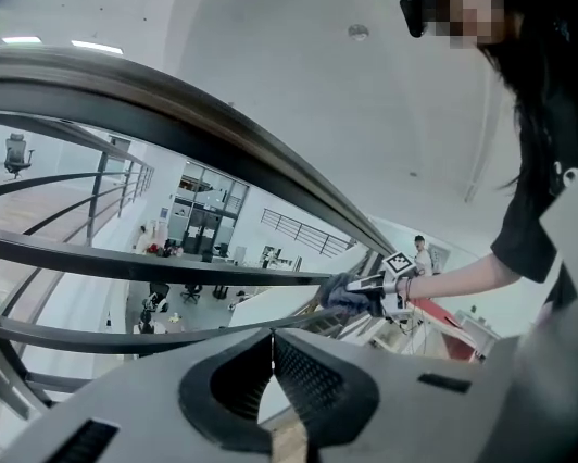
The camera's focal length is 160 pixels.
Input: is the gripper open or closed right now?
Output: The gripper looks closed, with its two black jaws together or nearly so.
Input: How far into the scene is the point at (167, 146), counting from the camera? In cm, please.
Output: 18.0
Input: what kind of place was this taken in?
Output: It's indoors by a metal railing on an upper level, overlooking a white-walled workspace with office chairs.
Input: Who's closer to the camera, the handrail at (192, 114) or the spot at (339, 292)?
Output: handrail
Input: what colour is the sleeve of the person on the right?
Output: Black
